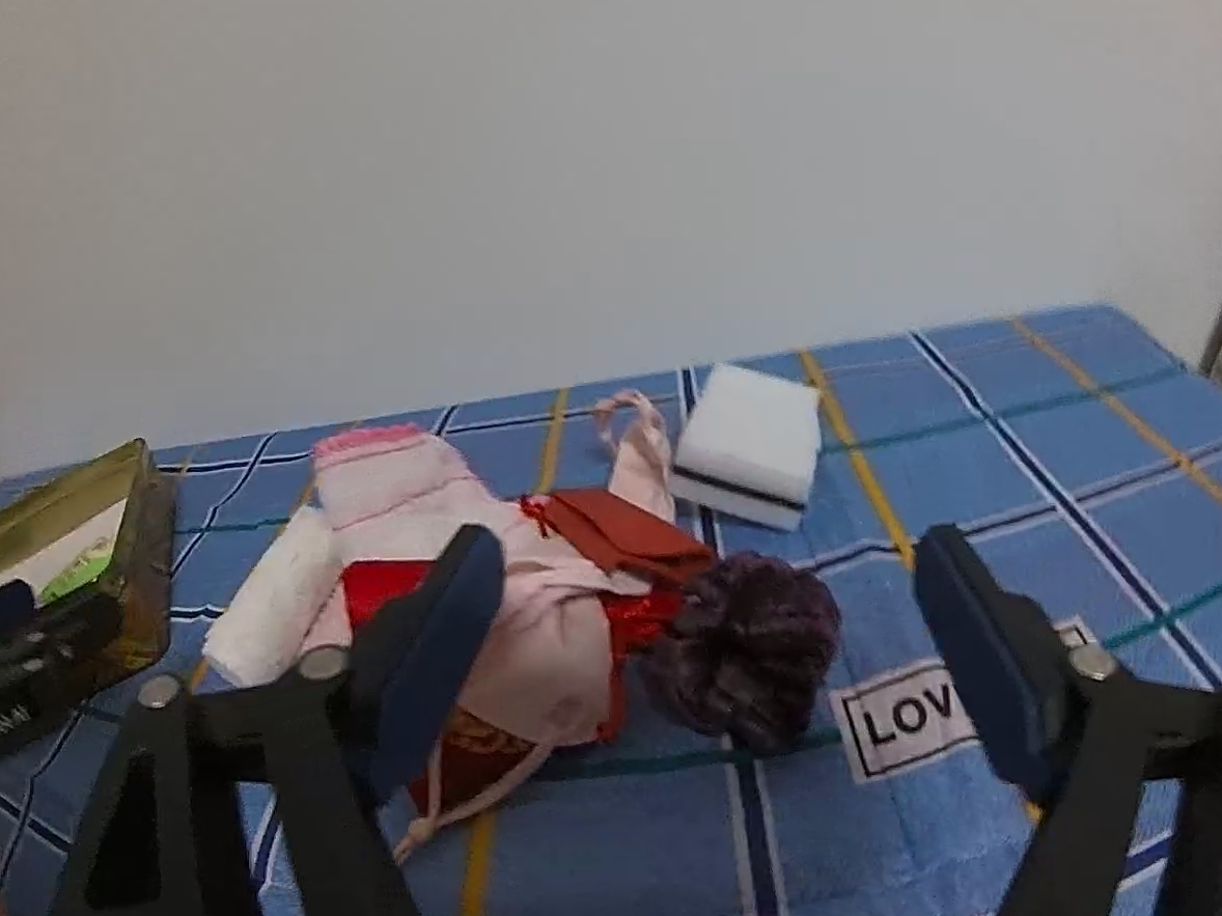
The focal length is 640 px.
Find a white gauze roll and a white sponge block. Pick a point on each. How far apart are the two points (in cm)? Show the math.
White gauze roll: at (253, 642), depth ≈ 16.0 cm
White sponge block: at (749, 445), depth ≈ 25.7 cm
Difference in the image plane ≈ 18.2 cm
Depth difference = 25.7 - 16.0 = 9.7 cm
Total distance = √(difference in the image plane² + depth difference²) = √(18.2² + 9.7²) = 20.6 cm
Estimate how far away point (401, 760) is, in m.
0.063
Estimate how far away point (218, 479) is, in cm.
34.2
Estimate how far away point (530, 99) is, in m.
0.333
